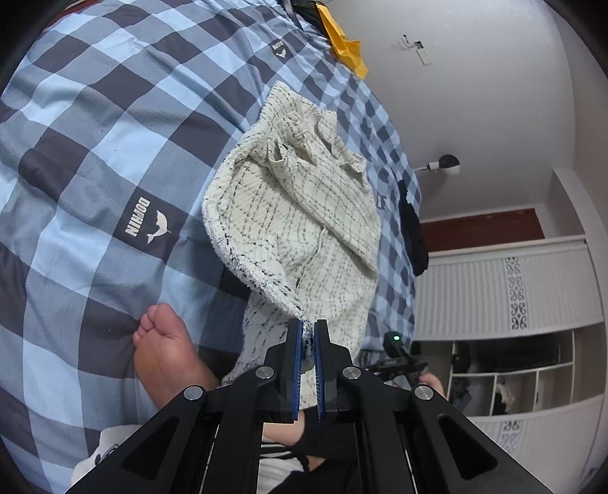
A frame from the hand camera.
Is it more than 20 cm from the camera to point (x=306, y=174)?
yep
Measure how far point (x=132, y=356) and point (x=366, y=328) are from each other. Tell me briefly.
Around 54.9 cm, point to point.
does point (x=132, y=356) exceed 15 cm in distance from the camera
yep
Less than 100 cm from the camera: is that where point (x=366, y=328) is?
yep
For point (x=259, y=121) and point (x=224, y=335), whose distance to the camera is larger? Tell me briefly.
I think point (x=259, y=121).
